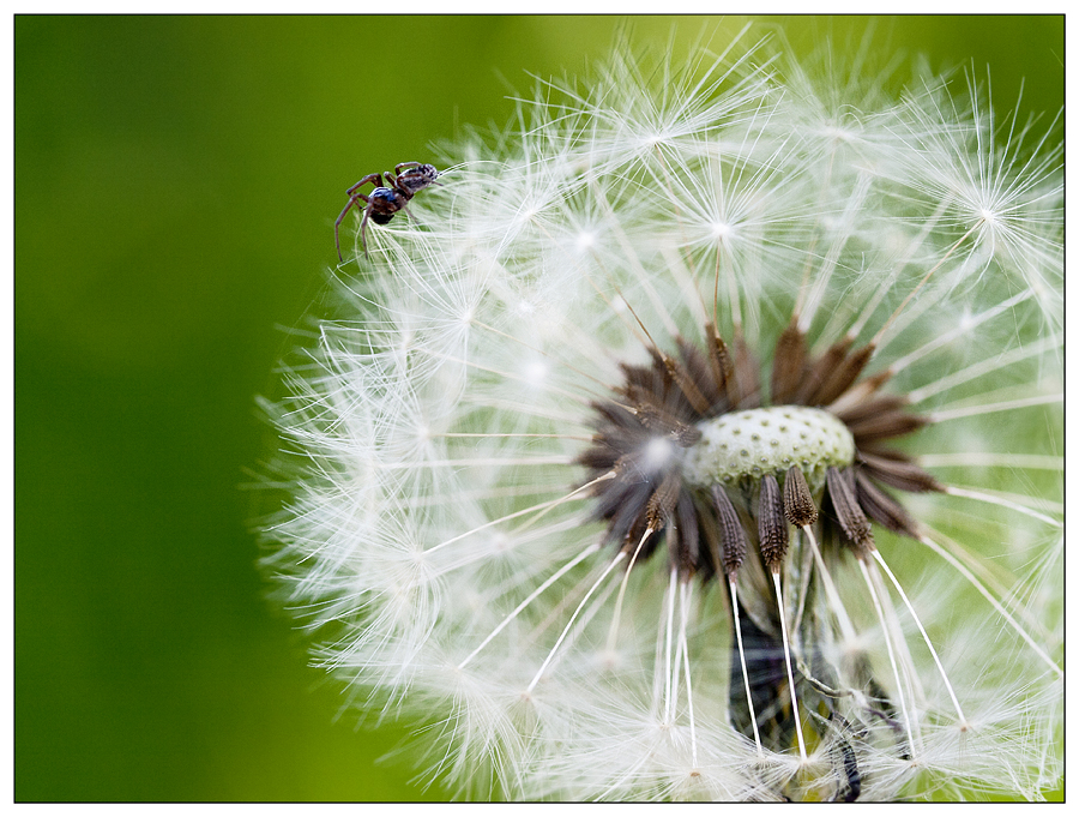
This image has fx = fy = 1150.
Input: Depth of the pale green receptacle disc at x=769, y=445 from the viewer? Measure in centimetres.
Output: 5.2 centimetres
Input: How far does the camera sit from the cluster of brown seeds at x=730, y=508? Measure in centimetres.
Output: 5.2 centimetres
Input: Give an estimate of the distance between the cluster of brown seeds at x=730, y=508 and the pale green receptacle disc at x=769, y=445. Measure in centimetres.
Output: 0.3 centimetres
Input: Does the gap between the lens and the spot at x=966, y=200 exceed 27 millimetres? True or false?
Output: True
